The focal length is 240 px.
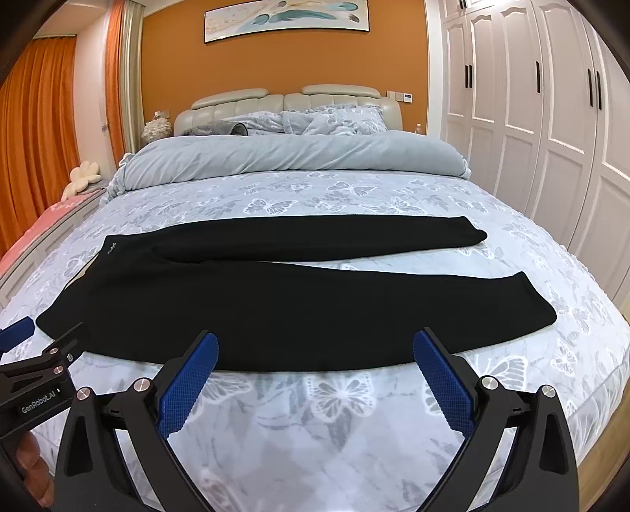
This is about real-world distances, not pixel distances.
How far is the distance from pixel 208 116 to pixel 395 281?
6.276 feet

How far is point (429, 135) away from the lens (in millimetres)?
1953

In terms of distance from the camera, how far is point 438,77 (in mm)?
1601

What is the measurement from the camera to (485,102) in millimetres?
1191

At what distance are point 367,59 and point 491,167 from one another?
1369 millimetres

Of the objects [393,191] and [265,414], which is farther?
[393,191]

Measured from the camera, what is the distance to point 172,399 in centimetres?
6.5

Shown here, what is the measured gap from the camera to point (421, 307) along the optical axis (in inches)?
11.52

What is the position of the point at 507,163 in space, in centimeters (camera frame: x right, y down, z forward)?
(129.7, -69.2, 117.3)

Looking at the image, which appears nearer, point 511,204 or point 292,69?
point 511,204

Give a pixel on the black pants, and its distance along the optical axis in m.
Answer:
(275, 311), 0.292 m

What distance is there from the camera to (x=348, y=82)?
5.414 ft

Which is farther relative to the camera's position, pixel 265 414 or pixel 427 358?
pixel 265 414

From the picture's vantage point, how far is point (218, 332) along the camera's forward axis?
0.858 ft

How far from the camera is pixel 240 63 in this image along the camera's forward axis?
1473 millimetres

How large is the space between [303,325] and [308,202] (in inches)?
16.28

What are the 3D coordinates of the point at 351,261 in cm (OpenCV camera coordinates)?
(5.6, -0.6, 39.6)

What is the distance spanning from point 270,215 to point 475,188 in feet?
2.657
